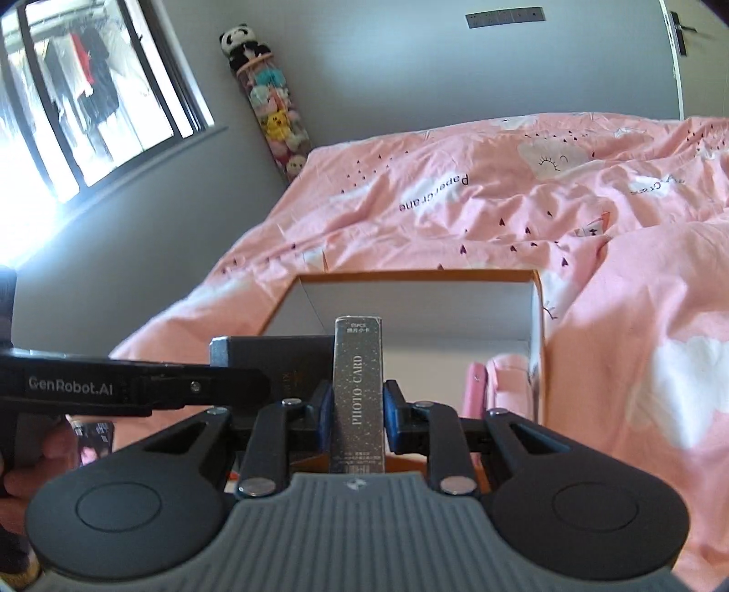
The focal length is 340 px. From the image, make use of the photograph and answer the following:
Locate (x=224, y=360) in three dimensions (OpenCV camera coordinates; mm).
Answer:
(-68, 28, 164)

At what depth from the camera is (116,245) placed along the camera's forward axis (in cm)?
123.5

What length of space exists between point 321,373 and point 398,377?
281 millimetres

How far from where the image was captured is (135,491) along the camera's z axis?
0.048m

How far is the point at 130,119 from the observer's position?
134.6cm

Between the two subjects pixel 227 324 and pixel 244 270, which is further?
pixel 244 270

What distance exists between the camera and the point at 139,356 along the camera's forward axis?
0.409m

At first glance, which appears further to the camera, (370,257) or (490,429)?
(370,257)

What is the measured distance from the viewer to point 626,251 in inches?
13.38

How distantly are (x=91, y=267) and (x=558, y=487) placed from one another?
1.612 m

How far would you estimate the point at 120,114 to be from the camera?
4.236 ft

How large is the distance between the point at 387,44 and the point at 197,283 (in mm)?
1711

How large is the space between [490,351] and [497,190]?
1.258 ft

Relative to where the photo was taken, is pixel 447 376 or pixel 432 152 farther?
pixel 432 152

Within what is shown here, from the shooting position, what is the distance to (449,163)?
705mm

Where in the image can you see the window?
(90, 100)

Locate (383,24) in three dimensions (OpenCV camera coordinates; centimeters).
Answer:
(14.7, -159.2, 143.4)

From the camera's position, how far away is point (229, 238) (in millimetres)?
1848
